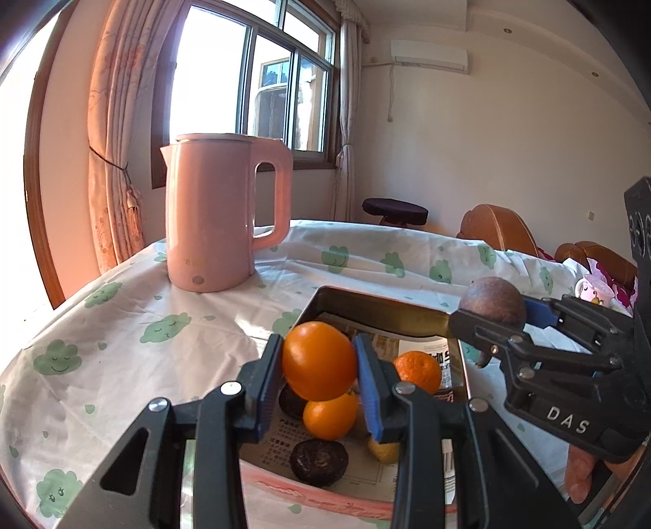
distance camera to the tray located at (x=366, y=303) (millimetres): 260
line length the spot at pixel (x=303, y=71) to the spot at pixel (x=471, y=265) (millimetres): 2007
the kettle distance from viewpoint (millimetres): 296
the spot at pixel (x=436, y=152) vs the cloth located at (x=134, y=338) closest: cloth located at (x=134, y=338)
